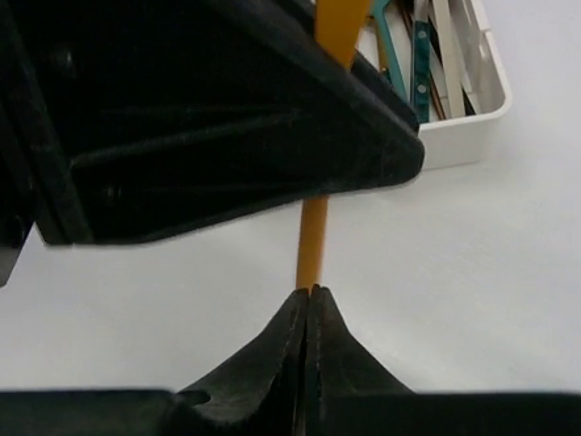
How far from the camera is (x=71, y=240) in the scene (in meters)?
0.12

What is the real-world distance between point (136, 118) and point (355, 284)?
24.6 cm

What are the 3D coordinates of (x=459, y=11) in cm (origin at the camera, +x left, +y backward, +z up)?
(-12.3, -37.1, 15.0)

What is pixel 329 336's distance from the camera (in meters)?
0.10

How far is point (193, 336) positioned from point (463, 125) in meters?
0.21

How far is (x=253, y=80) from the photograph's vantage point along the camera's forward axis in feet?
0.34

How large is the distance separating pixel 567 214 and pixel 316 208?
24.5cm

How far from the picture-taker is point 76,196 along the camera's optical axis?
108 millimetres

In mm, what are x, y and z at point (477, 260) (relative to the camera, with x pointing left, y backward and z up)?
(-118, -318, -27)

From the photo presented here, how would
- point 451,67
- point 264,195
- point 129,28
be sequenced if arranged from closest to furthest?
point 129,28 < point 264,195 < point 451,67

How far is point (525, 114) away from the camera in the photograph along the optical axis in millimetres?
362

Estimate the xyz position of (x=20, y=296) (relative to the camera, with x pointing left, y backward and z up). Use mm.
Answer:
(197, -391, -58)

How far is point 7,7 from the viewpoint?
8.2 cm

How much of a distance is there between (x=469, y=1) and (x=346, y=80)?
0.939ft

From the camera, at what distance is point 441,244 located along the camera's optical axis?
1.081 ft

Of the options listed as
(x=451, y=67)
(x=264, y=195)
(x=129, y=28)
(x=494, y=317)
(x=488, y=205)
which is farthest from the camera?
(x=451, y=67)

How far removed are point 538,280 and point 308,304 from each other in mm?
227

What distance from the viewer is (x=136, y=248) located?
0.39 meters

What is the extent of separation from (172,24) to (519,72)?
14.00 inches

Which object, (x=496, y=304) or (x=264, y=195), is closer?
(x=264, y=195)

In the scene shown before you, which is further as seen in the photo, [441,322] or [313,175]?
[441,322]

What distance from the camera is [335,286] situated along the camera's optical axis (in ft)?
1.09
